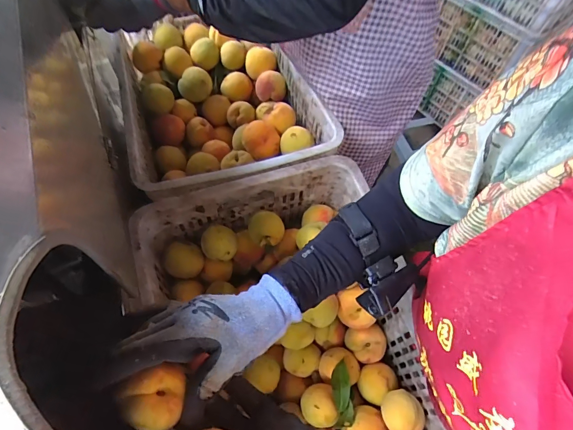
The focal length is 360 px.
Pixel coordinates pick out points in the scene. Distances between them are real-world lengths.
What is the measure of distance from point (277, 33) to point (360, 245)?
1.055 ft

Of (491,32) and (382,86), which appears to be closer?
(382,86)

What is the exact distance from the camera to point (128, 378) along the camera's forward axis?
27.8 cm

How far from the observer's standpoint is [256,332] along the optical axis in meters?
0.314

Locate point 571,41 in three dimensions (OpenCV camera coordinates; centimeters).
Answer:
(16.6, -10.1, 22.6)

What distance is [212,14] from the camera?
1.642 feet

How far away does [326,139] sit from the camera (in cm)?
67.7

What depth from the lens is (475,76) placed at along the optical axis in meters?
1.727

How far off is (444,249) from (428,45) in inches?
16.19

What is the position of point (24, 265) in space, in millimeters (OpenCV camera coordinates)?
(-154, 30, 204)

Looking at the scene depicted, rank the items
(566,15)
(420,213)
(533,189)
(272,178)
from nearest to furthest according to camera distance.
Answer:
(533,189) < (420,213) < (272,178) < (566,15)

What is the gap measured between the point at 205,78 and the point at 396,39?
41.4cm

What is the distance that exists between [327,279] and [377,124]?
40.8 centimetres

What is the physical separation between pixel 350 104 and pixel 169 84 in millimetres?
409

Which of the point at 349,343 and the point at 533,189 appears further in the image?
the point at 349,343

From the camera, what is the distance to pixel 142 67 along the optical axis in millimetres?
810

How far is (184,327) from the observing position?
29.3cm

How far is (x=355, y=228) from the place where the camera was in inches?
15.00

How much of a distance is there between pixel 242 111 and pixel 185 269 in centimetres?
37.6

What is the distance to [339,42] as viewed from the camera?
57.5cm

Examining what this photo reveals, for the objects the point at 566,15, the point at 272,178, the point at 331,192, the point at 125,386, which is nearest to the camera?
the point at 125,386

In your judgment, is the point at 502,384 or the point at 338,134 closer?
the point at 502,384

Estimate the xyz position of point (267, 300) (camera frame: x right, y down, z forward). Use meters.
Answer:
(-0.019, 0.080, 0.338)
